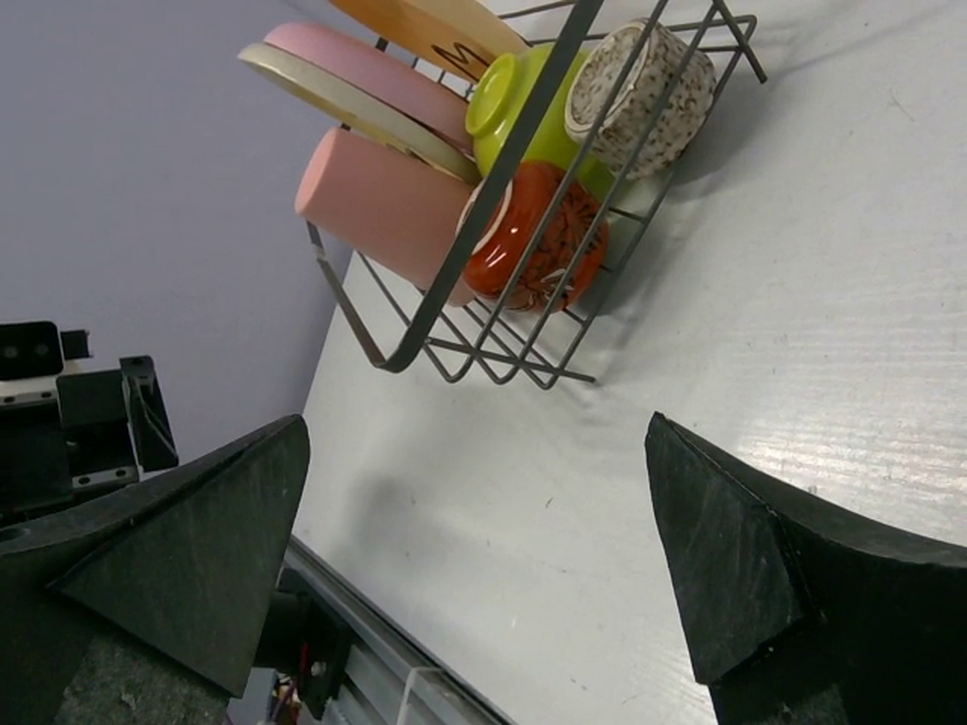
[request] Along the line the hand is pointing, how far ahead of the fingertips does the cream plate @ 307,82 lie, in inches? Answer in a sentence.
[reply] The approach depth from the fingertips to the cream plate @ 307,82 is about 11.0 inches.
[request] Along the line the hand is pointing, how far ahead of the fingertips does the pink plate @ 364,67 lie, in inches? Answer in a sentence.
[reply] The approach depth from the fingertips to the pink plate @ 364,67 is about 11.7 inches.
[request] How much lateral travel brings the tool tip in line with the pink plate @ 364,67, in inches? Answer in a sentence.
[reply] The horizontal offset in the image from the tool tip to the pink plate @ 364,67 is 3.1 inches left.
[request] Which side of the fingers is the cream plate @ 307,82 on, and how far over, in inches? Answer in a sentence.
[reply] Measured sideways from the fingers, the position of the cream plate @ 307,82 is 4.4 inches left.
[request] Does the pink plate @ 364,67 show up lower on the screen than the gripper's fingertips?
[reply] No.
